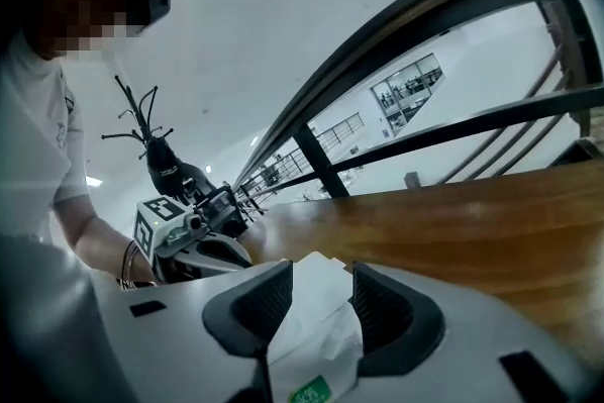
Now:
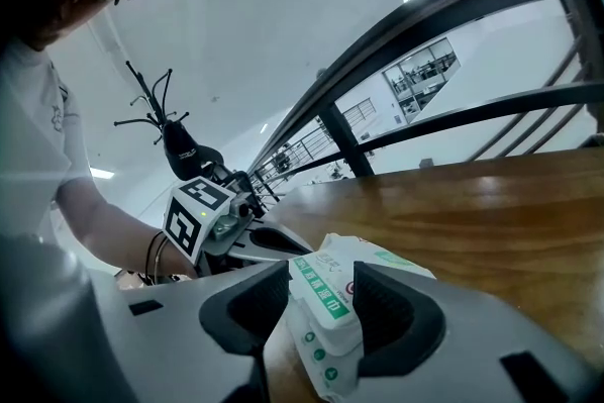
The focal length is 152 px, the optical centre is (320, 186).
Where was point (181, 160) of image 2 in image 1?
[163, 176]
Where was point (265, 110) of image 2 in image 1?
[255, 123]
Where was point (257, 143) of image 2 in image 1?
[245, 156]
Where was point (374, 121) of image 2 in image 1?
[362, 135]
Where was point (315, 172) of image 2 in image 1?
[304, 186]
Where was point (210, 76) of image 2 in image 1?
[202, 88]
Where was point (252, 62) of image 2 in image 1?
[243, 75]
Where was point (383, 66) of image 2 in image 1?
[348, 89]
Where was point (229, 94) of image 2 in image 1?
[220, 106]
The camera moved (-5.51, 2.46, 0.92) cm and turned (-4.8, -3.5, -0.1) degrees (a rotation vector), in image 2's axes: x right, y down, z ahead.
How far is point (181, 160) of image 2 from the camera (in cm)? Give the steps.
In image 1: (163, 176)
Lens distortion: too large to triangulate
Depth by eye ≈ 47.7 cm
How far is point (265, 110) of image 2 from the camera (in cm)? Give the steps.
In image 1: (255, 123)
Lens distortion: too large to triangulate
Depth by eye ≈ 421.8 cm
